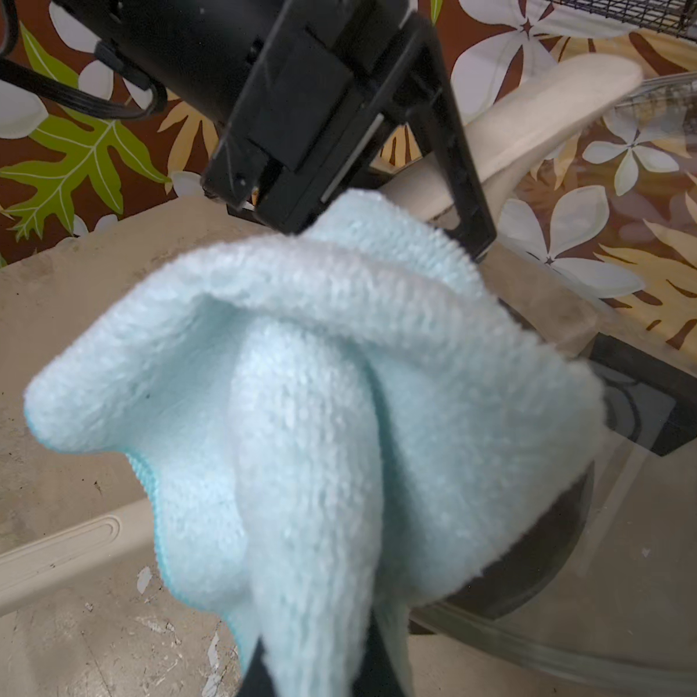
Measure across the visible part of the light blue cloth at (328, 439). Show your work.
True size ≈ 8.0 cm
Edge pixels: (167, 263), (463, 586)
Size in pixels = √((463 - 167)² + (586 - 263)²) = 438 px
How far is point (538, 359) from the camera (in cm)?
6.3
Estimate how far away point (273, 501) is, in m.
0.064
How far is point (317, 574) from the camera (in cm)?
6.0
